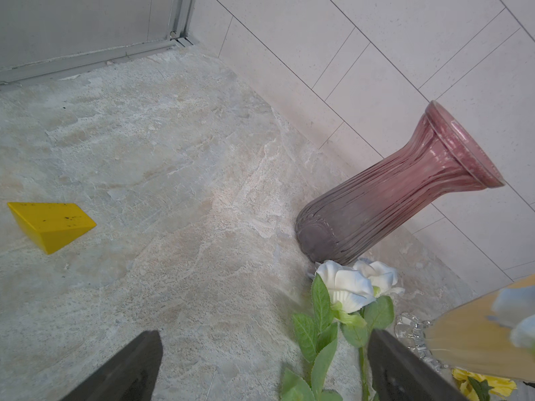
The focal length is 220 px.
the purple vase at (440, 163) side-to-side offset: 0.157 metres to the right
the purple vase at (440, 163) vertical misalignment, end effector frame: 0.031 metres up
gripper advance to level with the purple vase at (440, 163): 0.135 metres
